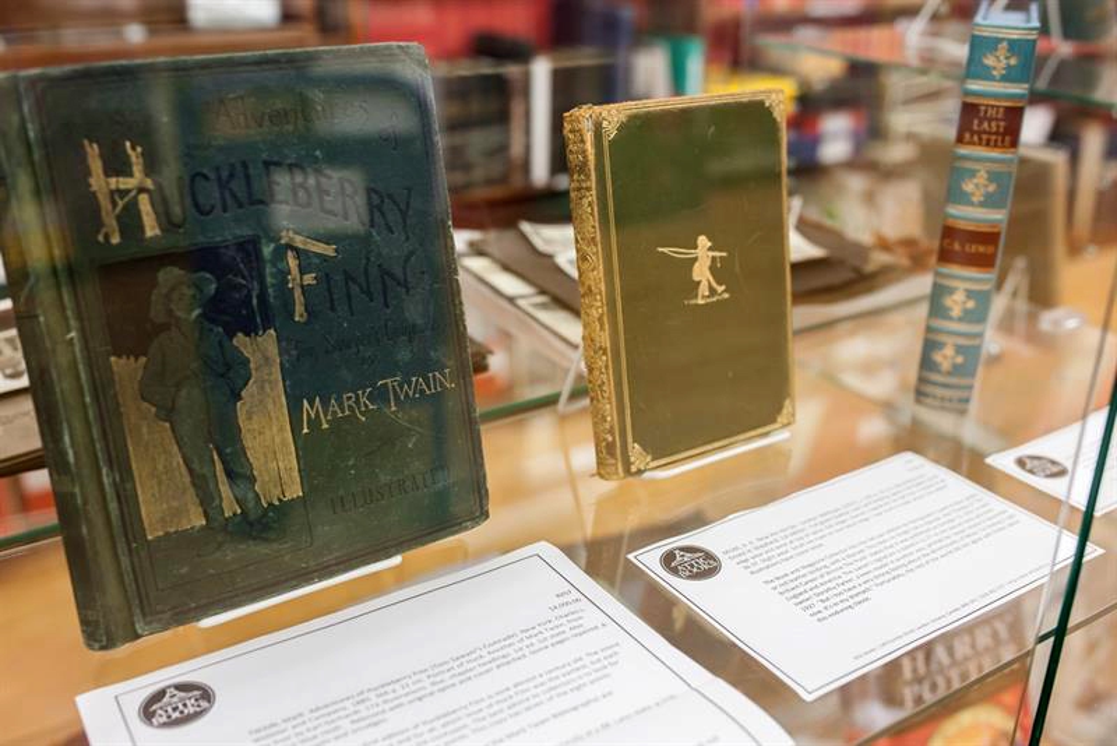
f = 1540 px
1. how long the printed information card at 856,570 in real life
Approximately 20.8 cm.
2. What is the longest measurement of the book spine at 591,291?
Approximately 18.1 cm.
